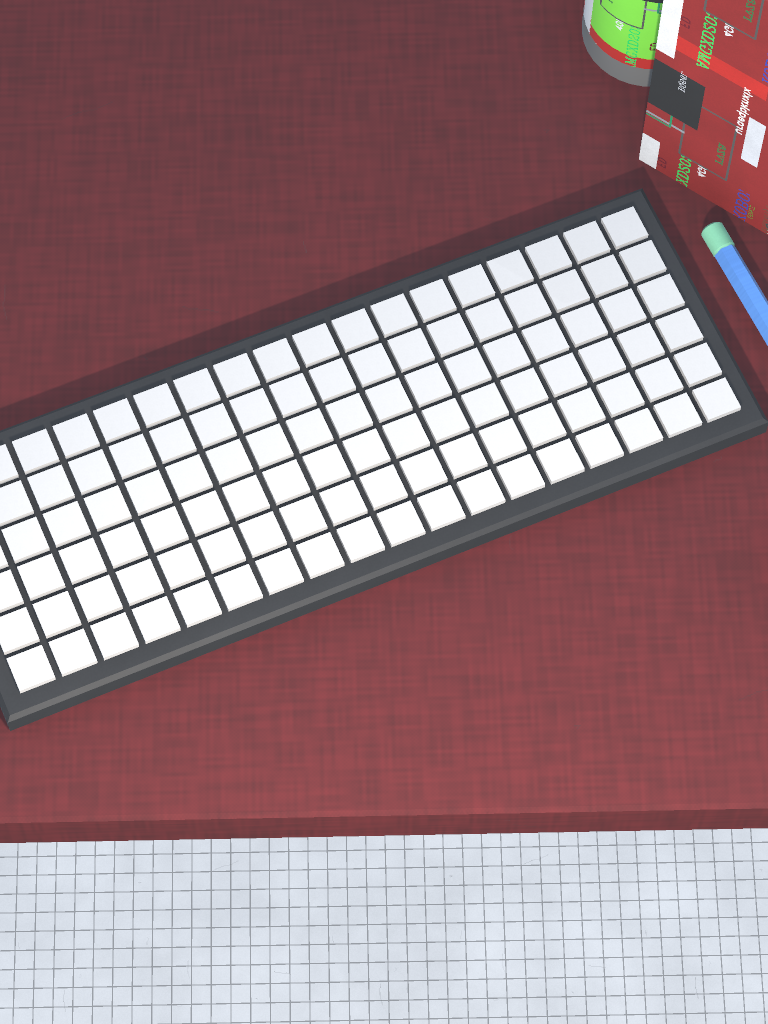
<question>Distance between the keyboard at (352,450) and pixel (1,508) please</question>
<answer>0.15 m</answer>
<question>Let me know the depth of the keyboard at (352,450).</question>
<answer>1.35 m</answer>
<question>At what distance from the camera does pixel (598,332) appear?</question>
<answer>1.37 m</answer>
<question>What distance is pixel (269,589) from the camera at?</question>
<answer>1.32 m</answer>
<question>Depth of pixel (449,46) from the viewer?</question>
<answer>1.45 m</answer>
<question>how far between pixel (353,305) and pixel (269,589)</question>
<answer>0.14 m</answer>
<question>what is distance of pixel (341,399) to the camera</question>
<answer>1.36 m</answer>
